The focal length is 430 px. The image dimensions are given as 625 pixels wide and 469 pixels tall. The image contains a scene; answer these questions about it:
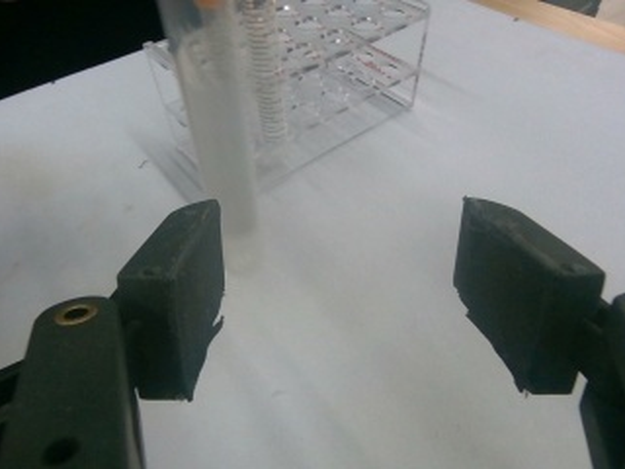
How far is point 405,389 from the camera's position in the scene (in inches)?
7.18

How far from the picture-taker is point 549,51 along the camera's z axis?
0.357 meters

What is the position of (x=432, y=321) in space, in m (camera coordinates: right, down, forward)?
(0.057, 0.041, 0.202)

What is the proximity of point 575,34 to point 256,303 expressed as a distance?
42.0 cm

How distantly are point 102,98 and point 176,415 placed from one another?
26.8 centimetres

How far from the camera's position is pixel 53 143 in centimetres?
30.2

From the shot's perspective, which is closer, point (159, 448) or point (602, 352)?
point (602, 352)

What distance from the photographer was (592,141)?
281 mm

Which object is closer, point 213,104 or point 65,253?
point 213,104

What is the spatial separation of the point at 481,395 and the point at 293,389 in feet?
0.261

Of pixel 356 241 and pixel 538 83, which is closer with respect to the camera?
pixel 356 241

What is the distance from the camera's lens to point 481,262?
3.64 inches

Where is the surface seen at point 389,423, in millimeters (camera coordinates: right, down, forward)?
(32, 77, 174)

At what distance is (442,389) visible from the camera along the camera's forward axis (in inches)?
7.14

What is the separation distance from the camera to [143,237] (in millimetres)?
242

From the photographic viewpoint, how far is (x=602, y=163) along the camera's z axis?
26.8 centimetres

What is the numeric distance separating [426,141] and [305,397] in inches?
7.41

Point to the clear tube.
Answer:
(223, 147)
